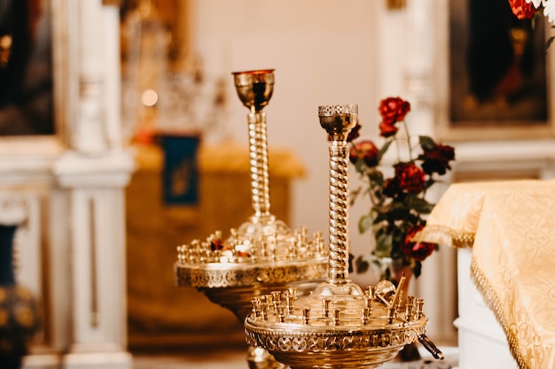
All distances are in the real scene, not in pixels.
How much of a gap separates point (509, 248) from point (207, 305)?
21.4ft

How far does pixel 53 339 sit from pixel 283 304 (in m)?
6.10

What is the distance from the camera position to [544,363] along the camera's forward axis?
3654 millimetres

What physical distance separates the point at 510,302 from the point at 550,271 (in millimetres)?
118

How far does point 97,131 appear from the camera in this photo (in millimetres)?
9121

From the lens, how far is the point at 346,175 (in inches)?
128

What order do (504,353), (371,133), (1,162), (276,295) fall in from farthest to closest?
(371,133), (1,162), (504,353), (276,295)

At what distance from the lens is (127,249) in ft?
33.9

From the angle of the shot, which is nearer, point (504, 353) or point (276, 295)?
point (276, 295)

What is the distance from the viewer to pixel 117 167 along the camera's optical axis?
356 inches

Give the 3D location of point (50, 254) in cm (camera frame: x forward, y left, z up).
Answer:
(920, 124, -38)

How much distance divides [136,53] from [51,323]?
353 cm

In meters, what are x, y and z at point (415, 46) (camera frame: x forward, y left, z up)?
(9.54, -0.78, 0.79)

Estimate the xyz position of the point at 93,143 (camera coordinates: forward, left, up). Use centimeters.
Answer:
(909, 100, 22)

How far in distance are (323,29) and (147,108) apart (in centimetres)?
302

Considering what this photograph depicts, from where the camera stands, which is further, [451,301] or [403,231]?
[451,301]

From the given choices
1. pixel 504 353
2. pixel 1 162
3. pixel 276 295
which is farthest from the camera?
pixel 1 162

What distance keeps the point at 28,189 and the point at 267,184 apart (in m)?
5.01

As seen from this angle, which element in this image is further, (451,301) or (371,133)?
(371,133)

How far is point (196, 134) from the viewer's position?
10283mm

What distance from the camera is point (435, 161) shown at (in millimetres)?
4670

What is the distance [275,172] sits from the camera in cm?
1048

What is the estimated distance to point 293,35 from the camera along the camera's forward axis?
14.4 m
